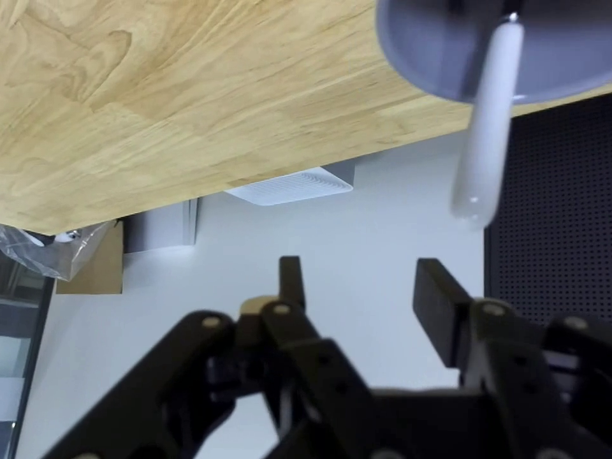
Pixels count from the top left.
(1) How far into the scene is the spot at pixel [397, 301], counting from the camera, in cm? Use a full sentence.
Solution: Looking through the camera, the spot at pixel [397, 301] is about 108 cm away.
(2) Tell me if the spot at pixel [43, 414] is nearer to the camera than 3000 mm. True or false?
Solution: True
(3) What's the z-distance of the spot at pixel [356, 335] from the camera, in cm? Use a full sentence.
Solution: Seen from the camera, the spot at pixel [356, 335] lies at a depth of 113 cm.
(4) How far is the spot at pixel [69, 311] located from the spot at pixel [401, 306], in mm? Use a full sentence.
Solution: Going straight from the spot at pixel [69, 311] to the spot at pixel [401, 306] covers 1756 mm.
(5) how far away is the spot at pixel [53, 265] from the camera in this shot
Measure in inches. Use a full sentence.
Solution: The spot at pixel [53, 265] has a depth from the camera of 79 in.
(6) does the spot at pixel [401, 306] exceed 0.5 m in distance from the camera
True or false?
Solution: True
